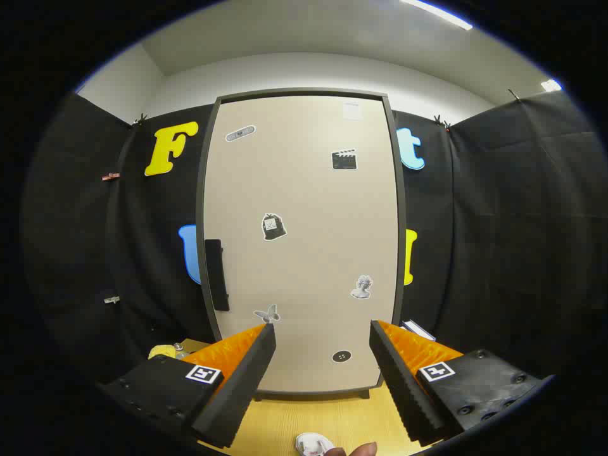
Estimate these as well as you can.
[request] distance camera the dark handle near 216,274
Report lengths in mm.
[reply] 331
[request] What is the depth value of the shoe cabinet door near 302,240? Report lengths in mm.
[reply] 341
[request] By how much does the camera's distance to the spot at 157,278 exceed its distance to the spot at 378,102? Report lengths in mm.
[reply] 399
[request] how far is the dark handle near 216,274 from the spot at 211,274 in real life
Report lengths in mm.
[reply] 12
